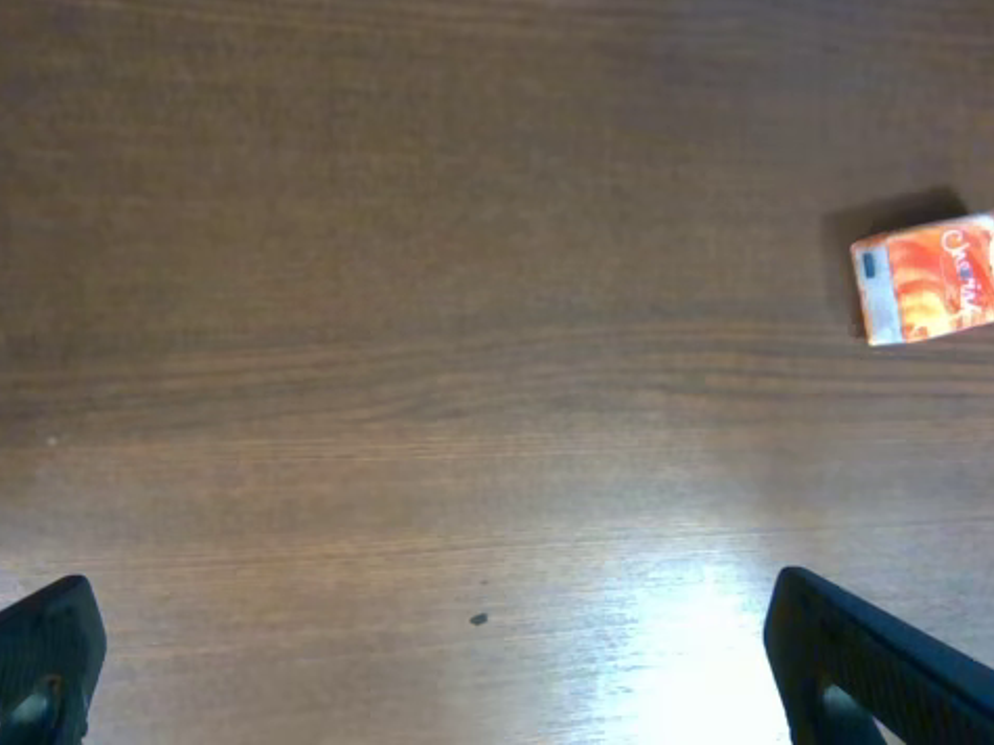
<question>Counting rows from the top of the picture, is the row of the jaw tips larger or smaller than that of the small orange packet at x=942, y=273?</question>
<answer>larger</answer>
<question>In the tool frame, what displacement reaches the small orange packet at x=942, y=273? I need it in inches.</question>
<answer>right: 9.4 in, then down: 1.1 in, then forward: 9.3 in</answer>
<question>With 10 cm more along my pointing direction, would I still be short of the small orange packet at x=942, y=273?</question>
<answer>yes</answer>
